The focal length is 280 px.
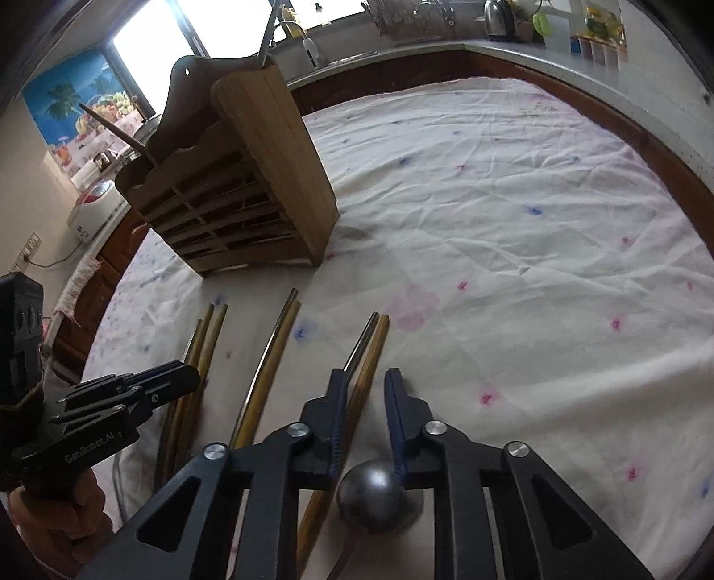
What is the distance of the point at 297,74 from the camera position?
115.1cm

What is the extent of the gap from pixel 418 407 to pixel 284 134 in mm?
162

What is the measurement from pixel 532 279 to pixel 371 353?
0.10 meters

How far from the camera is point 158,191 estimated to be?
145 millimetres

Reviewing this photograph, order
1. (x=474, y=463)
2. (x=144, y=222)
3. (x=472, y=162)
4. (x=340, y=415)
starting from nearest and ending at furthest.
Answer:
1. (x=474, y=463)
2. (x=340, y=415)
3. (x=472, y=162)
4. (x=144, y=222)

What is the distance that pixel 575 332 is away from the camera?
0.10 metres

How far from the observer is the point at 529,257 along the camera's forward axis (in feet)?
0.45

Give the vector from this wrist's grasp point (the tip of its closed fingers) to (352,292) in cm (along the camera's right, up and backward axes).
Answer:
(-0.7, 4.4, -3.7)

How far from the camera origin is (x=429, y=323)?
138 mm

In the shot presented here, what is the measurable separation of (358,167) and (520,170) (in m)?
0.15

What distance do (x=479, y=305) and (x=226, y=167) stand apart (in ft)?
0.52

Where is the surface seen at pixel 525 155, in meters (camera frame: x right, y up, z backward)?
(0.146, 0.135, -0.188)

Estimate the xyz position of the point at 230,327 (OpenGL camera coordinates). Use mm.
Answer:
(-96, -15, -184)

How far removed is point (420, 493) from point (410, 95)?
1.584ft

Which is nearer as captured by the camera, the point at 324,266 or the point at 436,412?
the point at 436,412

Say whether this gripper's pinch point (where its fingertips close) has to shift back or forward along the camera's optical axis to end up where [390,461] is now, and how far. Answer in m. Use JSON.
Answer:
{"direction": "back", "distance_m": 0.023}

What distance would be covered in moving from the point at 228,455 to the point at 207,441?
0.10 m

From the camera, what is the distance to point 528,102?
0.822 ft

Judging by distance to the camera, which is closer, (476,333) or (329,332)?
(476,333)

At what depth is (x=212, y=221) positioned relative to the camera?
169 mm

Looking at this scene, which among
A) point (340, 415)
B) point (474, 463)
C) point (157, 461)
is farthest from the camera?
point (157, 461)

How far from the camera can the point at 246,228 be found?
6.75 inches

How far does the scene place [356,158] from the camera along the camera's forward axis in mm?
265

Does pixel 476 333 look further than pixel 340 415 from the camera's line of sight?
Yes

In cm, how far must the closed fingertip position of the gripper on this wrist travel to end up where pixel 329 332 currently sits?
3.9

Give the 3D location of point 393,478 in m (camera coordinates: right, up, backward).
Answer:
(0.013, -0.073, -0.100)

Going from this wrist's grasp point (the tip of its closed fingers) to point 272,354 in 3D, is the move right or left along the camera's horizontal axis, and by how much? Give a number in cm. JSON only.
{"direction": "left", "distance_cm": 5.5}
